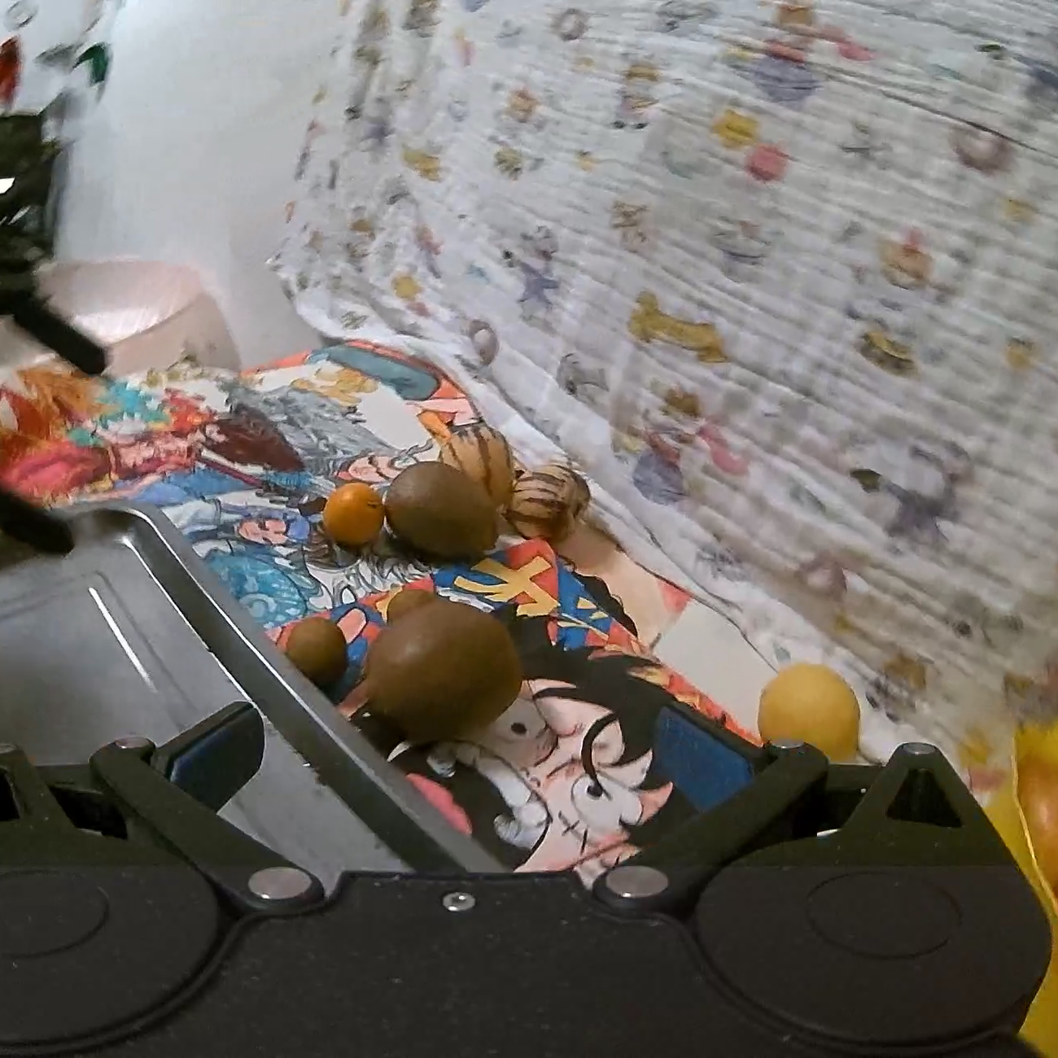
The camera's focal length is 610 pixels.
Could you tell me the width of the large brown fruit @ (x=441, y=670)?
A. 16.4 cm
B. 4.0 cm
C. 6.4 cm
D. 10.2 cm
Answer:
C. 6.4 cm
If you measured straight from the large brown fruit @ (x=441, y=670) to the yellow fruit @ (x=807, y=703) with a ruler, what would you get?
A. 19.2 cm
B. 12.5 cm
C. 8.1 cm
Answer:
A. 19.2 cm
